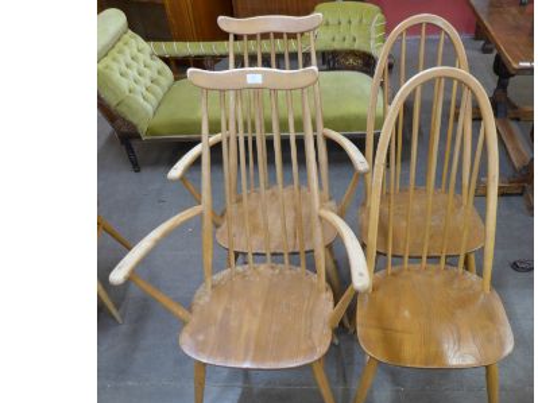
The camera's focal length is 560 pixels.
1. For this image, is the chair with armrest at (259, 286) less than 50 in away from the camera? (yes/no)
No.
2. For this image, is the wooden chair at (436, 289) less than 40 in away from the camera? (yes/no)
No.
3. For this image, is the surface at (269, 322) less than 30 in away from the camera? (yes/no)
No.
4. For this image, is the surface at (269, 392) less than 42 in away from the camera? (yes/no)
No.
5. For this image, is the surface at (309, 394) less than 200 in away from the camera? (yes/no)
Yes.
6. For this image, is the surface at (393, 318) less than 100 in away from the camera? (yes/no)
Yes.
